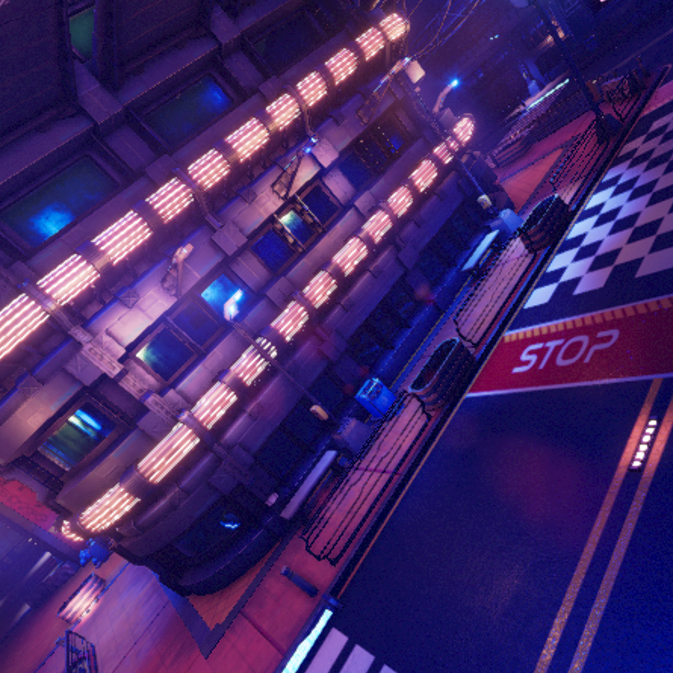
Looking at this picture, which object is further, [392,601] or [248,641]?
[248,641]

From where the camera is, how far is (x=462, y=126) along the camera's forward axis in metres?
20.6

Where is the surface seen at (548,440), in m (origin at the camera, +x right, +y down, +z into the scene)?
(4.50, 2.23, 9.66)

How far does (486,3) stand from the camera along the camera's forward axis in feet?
148

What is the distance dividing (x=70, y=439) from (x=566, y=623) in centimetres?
1326

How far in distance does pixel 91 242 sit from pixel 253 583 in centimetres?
1020

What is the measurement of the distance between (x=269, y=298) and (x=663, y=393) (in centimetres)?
1135

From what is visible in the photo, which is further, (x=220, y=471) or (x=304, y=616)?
(x=220, y=471)

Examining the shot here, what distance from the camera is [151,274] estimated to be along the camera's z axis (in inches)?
572

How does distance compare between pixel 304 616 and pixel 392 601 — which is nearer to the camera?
pixel 392 601

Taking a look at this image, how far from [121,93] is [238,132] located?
3214 millimetres

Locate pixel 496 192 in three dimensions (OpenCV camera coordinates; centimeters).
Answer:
(831, -722, 2489)

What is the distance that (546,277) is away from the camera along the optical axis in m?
15.6

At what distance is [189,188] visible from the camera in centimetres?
1459

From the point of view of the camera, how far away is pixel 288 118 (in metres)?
16.7

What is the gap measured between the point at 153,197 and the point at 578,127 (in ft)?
73.9

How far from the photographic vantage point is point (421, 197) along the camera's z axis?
64.0ft

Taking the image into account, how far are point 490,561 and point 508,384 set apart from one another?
5.24m

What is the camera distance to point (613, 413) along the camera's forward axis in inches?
351

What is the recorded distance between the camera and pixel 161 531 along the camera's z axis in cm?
1421

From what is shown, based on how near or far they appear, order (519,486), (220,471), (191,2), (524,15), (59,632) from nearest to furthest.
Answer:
(519,486), (220,471), (191,2), (59,632), (524,15)

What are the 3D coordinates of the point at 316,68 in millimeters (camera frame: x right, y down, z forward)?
(-531, -8890, 17461)

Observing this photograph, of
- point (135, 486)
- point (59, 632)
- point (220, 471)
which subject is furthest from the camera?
point (59, 632)
